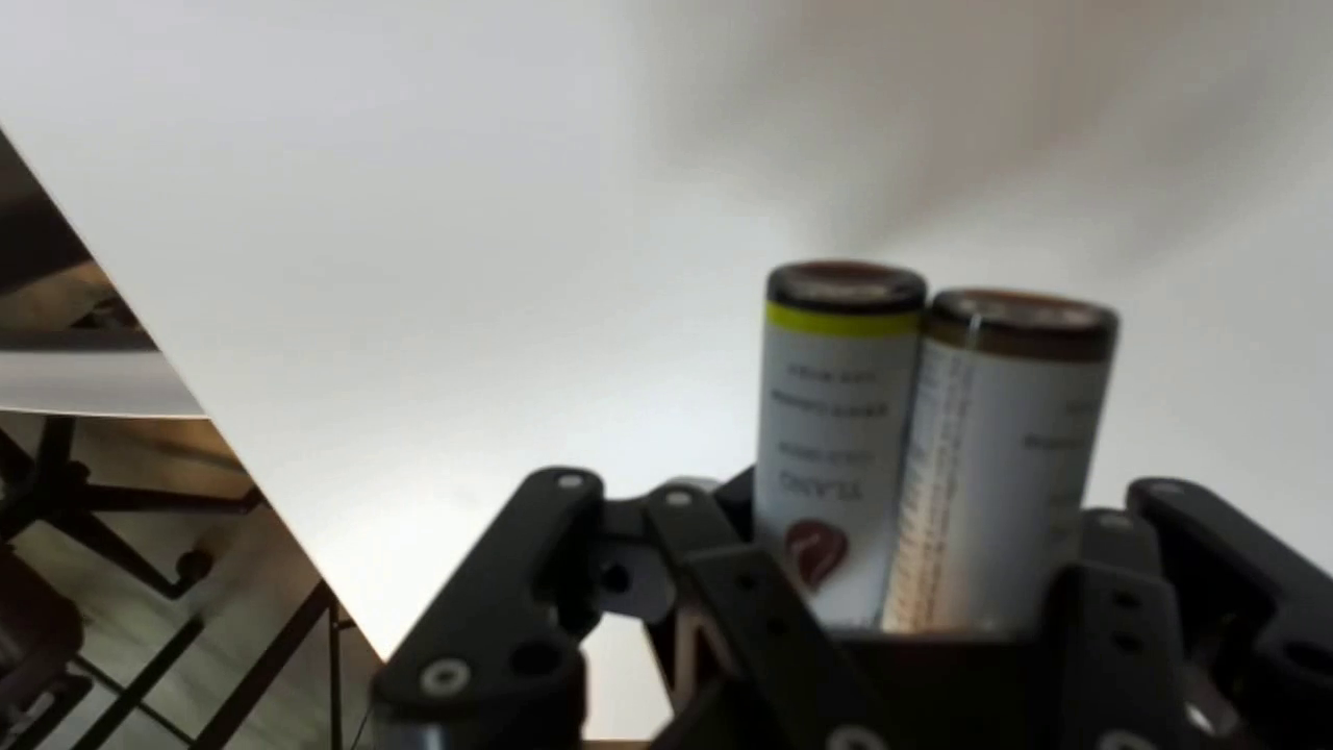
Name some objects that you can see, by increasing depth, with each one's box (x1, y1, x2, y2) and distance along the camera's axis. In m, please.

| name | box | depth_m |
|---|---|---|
| white table | [0, 0, 1333, 655] | 0.215 |
| black office chair | [0, 546, 92, 750] | 1.085 |

